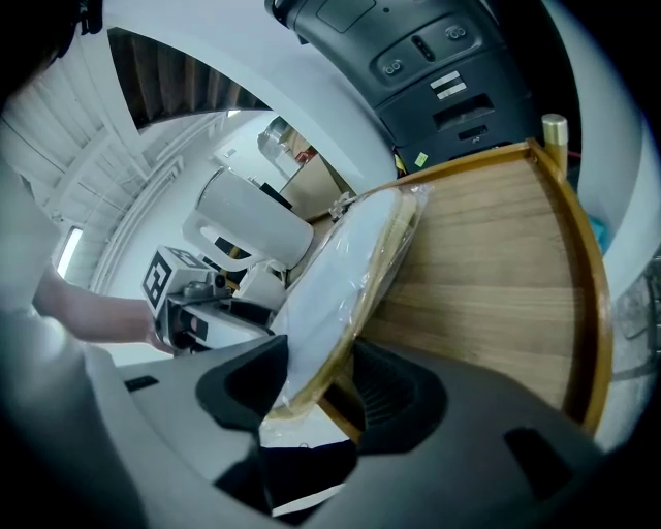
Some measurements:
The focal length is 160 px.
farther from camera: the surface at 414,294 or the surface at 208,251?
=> surface at 208,251
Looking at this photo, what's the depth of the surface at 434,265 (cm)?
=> 12.1
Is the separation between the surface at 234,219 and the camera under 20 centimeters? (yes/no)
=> no
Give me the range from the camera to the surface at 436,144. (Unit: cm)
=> 39.0
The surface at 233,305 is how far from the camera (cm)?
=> 18.9
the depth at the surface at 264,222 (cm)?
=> 30.5
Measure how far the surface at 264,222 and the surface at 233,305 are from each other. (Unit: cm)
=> 18.3
